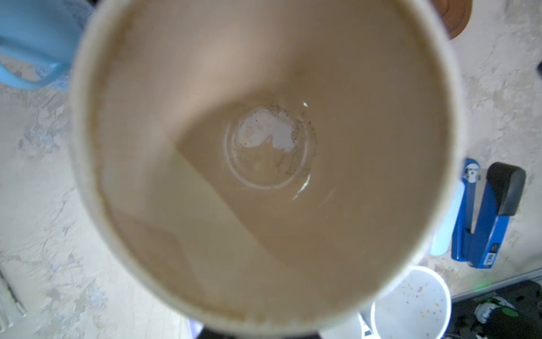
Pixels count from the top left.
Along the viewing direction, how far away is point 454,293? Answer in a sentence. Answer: It's 0.310 metres away.
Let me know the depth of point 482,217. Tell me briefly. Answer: About 0.275 metres from the camera.
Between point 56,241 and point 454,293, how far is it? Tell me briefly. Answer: Looks like 0.602 metres.
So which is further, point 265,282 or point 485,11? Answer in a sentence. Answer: I'd go with point 485,11.
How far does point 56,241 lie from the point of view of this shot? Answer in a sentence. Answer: It's roughly 0.253 metres from the lens.
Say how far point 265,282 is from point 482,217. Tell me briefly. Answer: Looks like 0.387 metres.
